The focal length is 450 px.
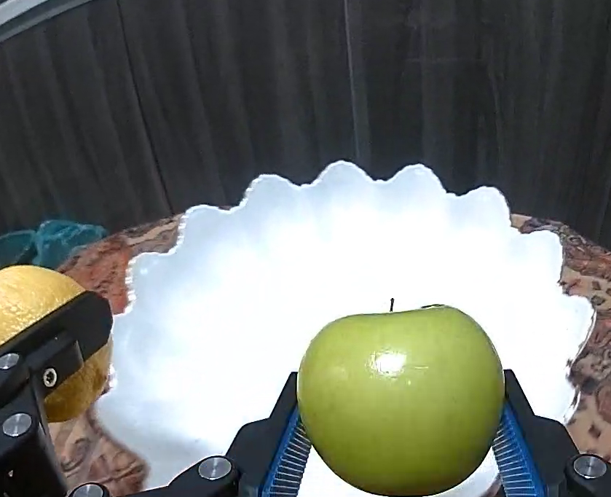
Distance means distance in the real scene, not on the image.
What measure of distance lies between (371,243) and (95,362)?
0.245m

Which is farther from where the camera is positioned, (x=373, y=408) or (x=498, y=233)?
(x=498, y=233)

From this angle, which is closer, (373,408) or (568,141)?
(373,408)

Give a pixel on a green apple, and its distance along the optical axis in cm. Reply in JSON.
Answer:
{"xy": [400, 401], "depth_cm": 8.5}

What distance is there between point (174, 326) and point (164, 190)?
65.3 centimetres

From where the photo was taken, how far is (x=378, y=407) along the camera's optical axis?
8.5cm

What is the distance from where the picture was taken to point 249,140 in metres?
0.784

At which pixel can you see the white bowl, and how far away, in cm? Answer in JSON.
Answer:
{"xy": [188, 286], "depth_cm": 32.0}

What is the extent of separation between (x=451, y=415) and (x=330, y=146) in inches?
27.70

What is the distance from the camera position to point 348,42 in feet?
2.093

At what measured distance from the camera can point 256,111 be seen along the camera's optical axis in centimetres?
74.6

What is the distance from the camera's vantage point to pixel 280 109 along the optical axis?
735 mm

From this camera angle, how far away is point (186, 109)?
2.537 feet

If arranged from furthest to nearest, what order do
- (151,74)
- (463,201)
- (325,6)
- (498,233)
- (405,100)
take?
(151,74) → (405,100) → (325,6) → (463,201) → (498,233)

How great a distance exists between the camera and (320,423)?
3.62 inches

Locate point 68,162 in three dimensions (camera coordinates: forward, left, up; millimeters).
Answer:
(913, 550, 194)

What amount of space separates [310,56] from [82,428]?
599 millimetres

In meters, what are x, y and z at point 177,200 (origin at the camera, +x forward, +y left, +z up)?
(0.907, 0.269, 0.098)

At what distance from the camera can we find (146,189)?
2.979ft
